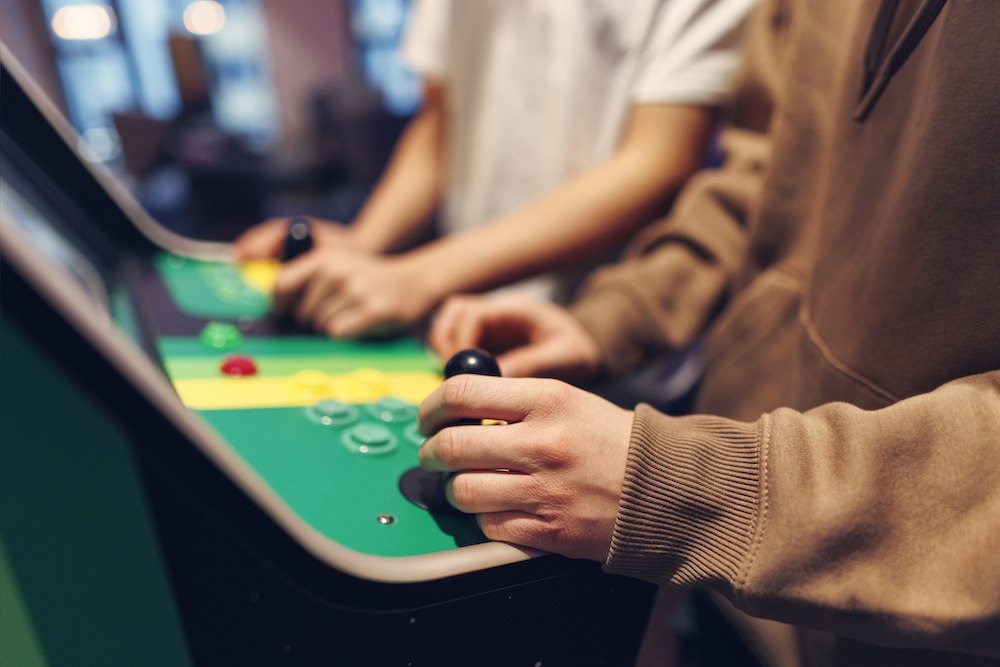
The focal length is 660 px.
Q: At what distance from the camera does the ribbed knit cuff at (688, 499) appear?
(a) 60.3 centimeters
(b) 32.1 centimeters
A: b
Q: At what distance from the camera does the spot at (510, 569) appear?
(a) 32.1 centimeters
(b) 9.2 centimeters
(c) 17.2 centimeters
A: a
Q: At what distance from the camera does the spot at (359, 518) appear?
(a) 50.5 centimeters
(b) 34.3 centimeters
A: b
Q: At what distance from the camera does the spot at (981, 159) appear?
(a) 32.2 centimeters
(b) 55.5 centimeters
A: a
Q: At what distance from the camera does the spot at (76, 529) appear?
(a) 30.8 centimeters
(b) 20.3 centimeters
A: a
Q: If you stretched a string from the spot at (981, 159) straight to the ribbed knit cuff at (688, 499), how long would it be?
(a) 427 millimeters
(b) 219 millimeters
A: b
